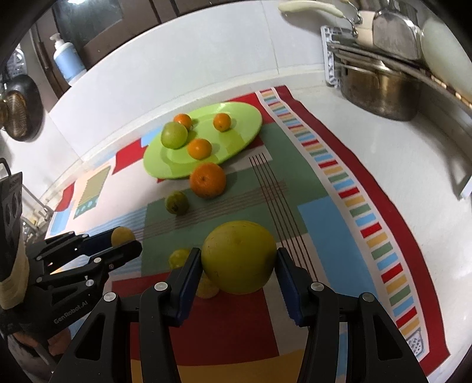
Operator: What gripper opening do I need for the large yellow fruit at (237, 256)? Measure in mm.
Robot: 45 millimeters.
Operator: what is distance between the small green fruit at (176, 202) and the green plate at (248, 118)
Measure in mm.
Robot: 189 millimeters.
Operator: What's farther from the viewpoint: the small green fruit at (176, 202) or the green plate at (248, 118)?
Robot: The green plate.
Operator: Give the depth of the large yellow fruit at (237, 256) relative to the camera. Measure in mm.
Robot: 97 millimeters.
